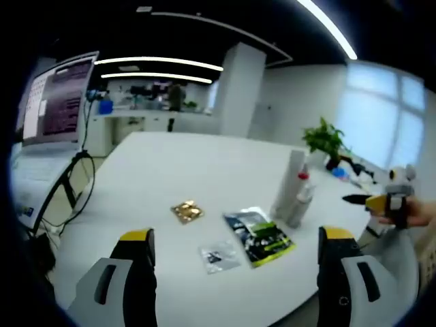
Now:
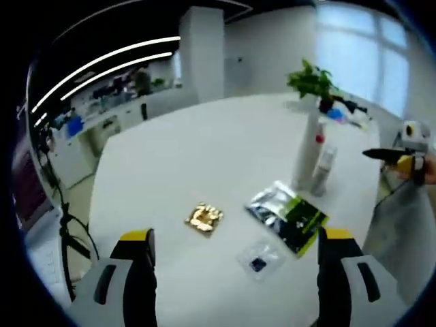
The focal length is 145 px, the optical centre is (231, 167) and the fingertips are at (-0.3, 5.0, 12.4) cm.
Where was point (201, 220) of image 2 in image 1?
[184, 211]
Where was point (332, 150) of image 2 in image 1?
[310, 186]
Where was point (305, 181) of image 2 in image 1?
[282, 211]
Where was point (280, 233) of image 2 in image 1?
[244, 243]
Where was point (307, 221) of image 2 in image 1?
[273, 242]
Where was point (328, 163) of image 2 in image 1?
[304, 196]
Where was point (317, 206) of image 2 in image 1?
[287, 234]
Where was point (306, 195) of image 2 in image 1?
[281, 224]
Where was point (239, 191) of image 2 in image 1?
[224, 203]
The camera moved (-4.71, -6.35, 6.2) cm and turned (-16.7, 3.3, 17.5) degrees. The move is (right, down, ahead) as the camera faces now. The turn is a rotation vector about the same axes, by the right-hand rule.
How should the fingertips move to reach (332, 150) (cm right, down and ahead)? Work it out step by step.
Same point in image 1: (310, 186)
Lens distortion: too large to triangulate
Estimated depth: about 24.6 cm
Right of the camera: about 20.9 cm
Down from the camera: about -3.6 cm
From the fingertips = (right, down, depth) - fingertips = (20.9, -3.6, 24.6) - (-0.3, 5.0, 12.4) = (21.2, -8.6, 12.2) cm
Between the fingers? no
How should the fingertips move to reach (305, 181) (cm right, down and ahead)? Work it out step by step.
Same point in image 1: (282, 211)
Lens distortion: too large to triangulate
Estimated depth: about 31.3 cm
Right of the camera: about 17.6 cm
Down from the camera: about 3.3 cm
From the fingertips = (right, down, depth) - fingertips = (17.6, 3.3, 31.3) - (-0.3, 5.0, 12.4) = (17.9, -1.7, 18.9) cm
Between the fingers? no
